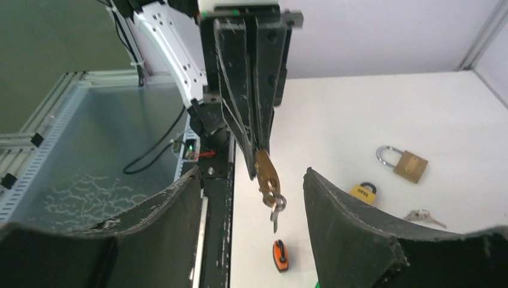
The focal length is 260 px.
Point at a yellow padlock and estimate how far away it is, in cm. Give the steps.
Position in the image: (365, 194)
Endpoints: (354, 186), (375, 196)
Size in pixels = sqrt((375 - 354)^2 + (196 - 186)^2) = 23 px
Physical size: about 4.3 cm
Distance = focal length * physical size / size in pixels = 260 * 4.3 / 23 = 48.6 cm
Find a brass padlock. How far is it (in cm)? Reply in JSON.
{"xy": [411, 165], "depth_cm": 54.9}
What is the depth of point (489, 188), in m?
0.524
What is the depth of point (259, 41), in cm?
18.1
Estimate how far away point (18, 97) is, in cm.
150.2
